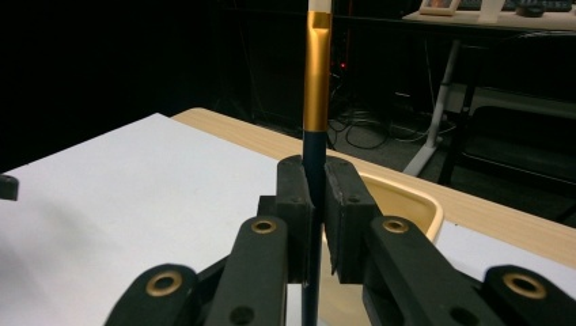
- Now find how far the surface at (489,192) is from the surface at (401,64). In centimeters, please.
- about 85.7 cm
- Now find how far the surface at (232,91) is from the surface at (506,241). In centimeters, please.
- about 146.8 cm
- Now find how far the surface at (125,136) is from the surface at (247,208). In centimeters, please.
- about 33.3 cm
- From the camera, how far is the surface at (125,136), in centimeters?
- about 56.3 cm
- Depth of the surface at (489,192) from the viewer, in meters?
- about 1.377 m
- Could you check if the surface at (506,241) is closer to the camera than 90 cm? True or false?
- true
